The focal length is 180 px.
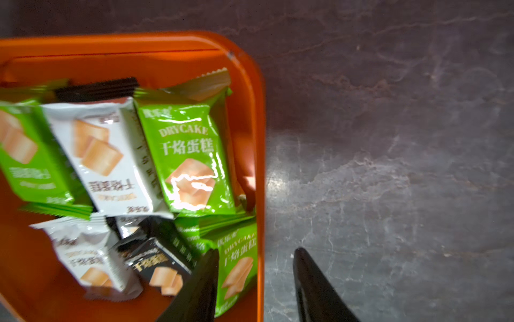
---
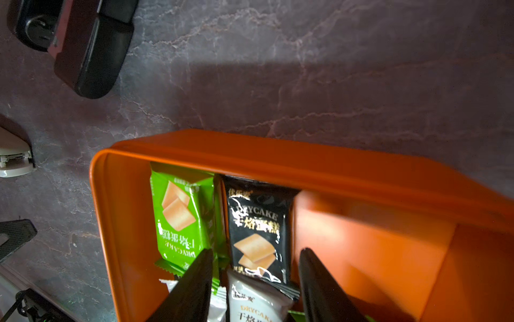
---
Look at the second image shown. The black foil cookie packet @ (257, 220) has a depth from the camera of 0.113 meters.
